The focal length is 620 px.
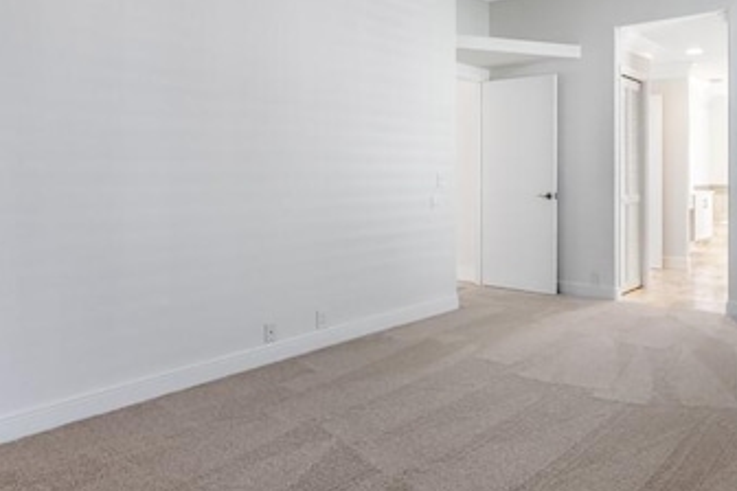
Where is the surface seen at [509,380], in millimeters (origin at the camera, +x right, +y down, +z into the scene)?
(814, 752, 3424)

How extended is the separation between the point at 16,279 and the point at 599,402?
2.73 metres

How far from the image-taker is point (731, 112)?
14.1 feet

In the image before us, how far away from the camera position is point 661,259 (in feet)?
24.1

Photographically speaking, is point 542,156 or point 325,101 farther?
point 542,156

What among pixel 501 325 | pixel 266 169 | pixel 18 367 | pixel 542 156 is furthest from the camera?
pixel 542 156

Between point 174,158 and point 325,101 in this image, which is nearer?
point 174,158

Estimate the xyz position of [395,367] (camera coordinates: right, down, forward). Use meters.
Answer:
(0.20, 0.72, 3.78)

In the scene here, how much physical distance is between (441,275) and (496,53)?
2.14 m

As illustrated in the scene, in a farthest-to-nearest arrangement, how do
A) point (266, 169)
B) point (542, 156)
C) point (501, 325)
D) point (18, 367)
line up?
1. point (542, 156)
2. point (501, 325)
3. point (266, 169)
4. point (18, 367)

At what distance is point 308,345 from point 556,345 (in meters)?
1.63

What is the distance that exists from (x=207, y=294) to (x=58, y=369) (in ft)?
2.52

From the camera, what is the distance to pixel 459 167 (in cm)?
645

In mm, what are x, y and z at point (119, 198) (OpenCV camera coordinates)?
(-1167, -247, 3297)

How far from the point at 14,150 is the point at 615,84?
444 centimetres

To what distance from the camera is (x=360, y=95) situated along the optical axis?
14.3 ft

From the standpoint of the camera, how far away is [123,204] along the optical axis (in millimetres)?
3315

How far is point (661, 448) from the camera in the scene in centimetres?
246

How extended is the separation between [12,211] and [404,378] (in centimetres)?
202

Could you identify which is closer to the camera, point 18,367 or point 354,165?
point 18,367

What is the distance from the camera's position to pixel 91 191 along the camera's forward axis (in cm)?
321

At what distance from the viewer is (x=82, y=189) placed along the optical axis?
10.4ft

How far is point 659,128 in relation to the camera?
23.7 feet
